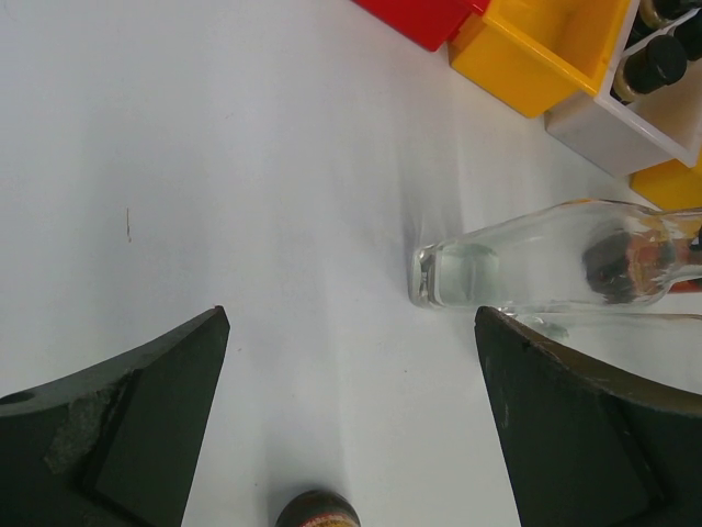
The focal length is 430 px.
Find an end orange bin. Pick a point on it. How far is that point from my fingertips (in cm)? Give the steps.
Where the fingertips would meet: at (349, 318), depth ~ 14.9 cm
End orange bin: at (532, 52), depth ~ 35.0 cm
Forward = object depth - fingertip depth = 35.0 - 14.9 = 20.1 cm
Right of the fingertips ~ 14.8 cm
Down from the fingertips ~ -19.4 cm
Total distance = sqrt(forward**2 + right**2 + down**2) = sqrt(20.1**2 + 14.8**2 + (-19.4)**2) = 31.6 cm
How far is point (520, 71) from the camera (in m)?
0.382
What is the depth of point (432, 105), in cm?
40.3
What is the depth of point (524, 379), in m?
0.106
